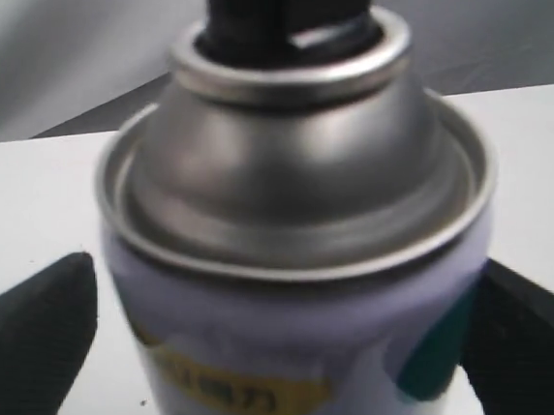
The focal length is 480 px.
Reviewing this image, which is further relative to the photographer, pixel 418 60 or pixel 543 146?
pixel 418 60

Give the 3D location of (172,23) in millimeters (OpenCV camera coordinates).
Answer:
(-119, -210, 531)

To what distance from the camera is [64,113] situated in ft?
1.898

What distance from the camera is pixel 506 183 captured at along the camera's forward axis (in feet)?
0.893

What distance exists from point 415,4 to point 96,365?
0.551 m

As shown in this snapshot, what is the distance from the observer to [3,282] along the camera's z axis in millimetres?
228

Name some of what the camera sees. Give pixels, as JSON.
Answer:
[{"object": "can", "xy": [296, 255]}]

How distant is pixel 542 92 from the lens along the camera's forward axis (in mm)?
357

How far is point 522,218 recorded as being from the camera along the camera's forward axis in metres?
0.249

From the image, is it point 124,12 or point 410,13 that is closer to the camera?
point 124,12

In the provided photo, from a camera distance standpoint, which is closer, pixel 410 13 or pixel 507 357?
pixel 507 357

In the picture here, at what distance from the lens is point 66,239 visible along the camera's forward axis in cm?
25.0

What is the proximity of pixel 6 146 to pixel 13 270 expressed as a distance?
13.5 cm

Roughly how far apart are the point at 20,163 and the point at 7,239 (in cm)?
8.0

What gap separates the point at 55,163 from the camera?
0.310 metres

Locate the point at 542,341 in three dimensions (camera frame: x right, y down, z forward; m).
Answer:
(0.044, 0.022, 0.082)

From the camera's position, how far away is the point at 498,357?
0.092m

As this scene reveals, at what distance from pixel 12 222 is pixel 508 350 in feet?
0.841
